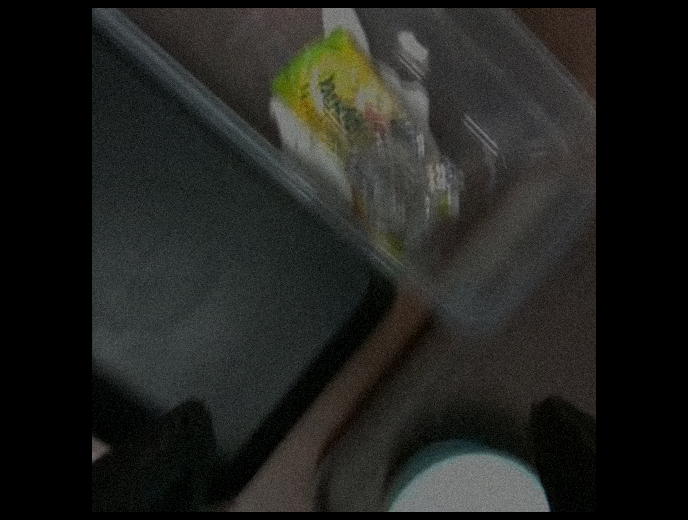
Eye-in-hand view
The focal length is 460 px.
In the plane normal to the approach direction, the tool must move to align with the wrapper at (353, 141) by 1.0 cm left and 1.3 cm up.
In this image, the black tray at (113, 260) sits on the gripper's left.
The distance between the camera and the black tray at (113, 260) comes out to 28.3 cm.
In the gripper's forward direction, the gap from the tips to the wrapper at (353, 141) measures 22.2 cm.
